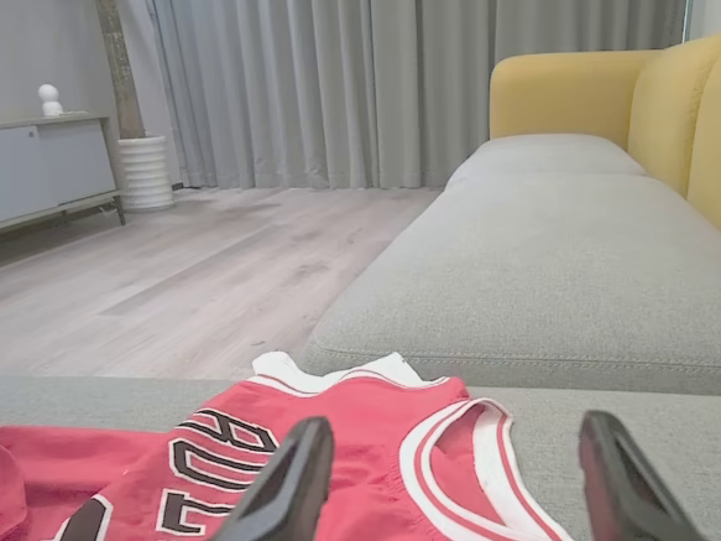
what depth is the wooden floor @ (150, 285) at
Use cm. Roughly is fine.
Answer: about 214 cm
Between point (266, 212) and the jersey @ (349, 532), what's closest to the camera?
Answer: the jersey @ (349, 532)
Camera-to-point (149, 115) range, in cm? Roughly is fine.
Answer: about 400 cm
Report the depth value at point (84, 131). Use cm. Roughly is fine.
Answer: about 301 cm
How much distance separates the camera from point (361, 97), in cm? Roughly is fine.
Answer: about 387 cm
farther from camera: point (277, 254) or point (135, 113)?
Answer: point (135, 113)
